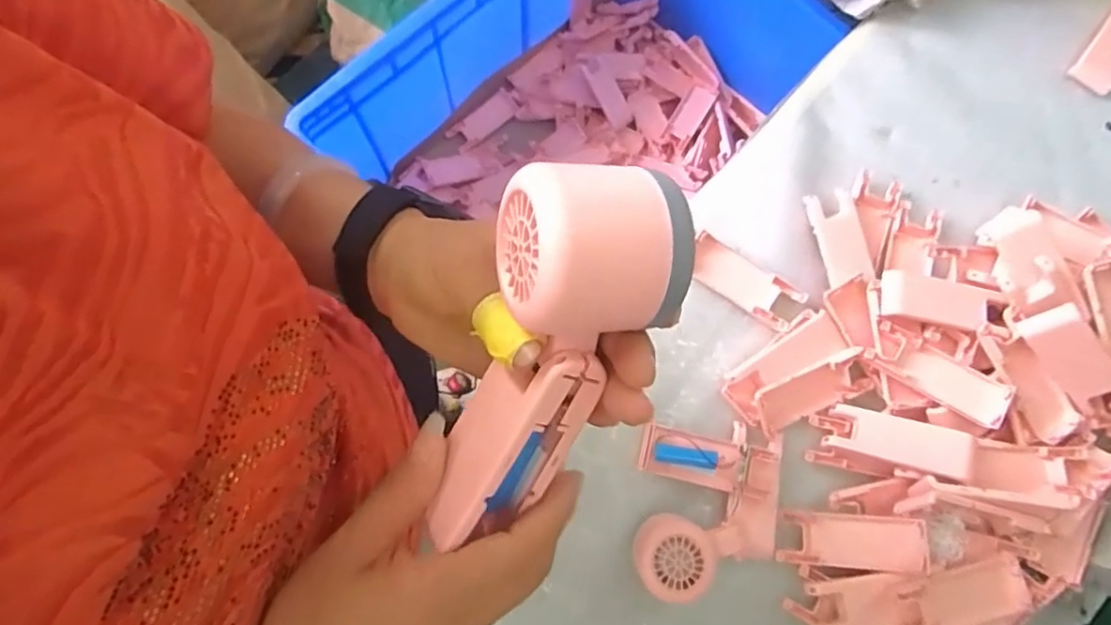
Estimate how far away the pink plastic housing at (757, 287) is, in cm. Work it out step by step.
Edges: (696, 241), (804, 308)
Actual size ≈ 10.9 cm
Size in pixels = √((804 − 696)² + (308 − 241)²) = 127 px
Focal length ≈ 620 px
Distance = focal length × actual size / size in pixels = 620 × 10.9 / 127 = 53.2 cm
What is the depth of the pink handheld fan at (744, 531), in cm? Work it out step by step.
Edges: (684, 431), (684, 603)
Actual size ≈ 13.1 cm
Size in pixels = 603 − 431 = 172 px
Distance = focal length × actual size / size in pixels = 620 × 13.1 / 172 = 47.2 cm
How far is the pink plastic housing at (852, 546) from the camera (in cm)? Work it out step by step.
Edges: (776, 551), (929, 563)
Actual size ≈ 11.8 cm
Size in pixels = √((929 − 776)² + (563 − 551)²) = 153 px
Distance = focal length × actual size / size in pixels = 620 × 11.8 / 153 = 47.8 cm
